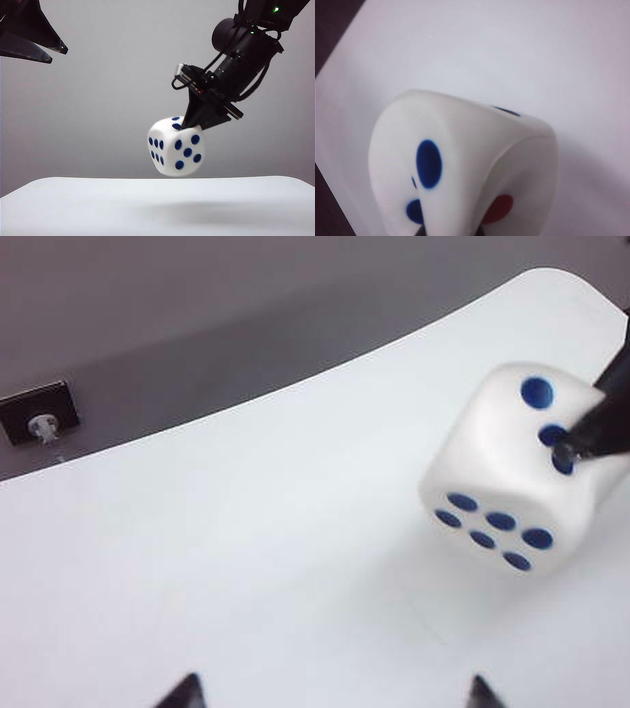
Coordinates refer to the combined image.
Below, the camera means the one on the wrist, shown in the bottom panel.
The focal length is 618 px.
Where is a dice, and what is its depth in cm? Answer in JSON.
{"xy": [512, 481], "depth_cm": 27.2}
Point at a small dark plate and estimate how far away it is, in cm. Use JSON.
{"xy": [36, 410], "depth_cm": 79.3}
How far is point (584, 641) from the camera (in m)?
0.407
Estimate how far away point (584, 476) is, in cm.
27.8
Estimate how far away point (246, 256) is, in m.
0.808
